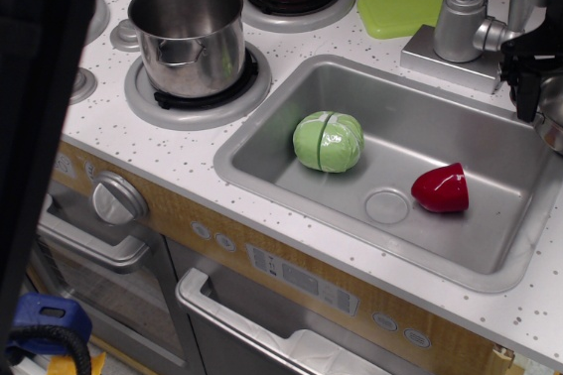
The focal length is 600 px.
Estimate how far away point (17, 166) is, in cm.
15.3
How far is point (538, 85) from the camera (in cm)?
41.8
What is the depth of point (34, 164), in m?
0.156
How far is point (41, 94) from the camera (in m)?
0.148
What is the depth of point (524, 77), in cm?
41.3
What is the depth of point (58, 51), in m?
0.145
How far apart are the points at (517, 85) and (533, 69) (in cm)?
1.6
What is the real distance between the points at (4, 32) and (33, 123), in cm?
2.5
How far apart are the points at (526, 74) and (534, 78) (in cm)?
0.6
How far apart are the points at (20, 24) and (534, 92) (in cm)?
36.1
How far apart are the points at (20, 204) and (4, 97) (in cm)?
3.2
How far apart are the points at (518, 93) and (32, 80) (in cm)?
35.2
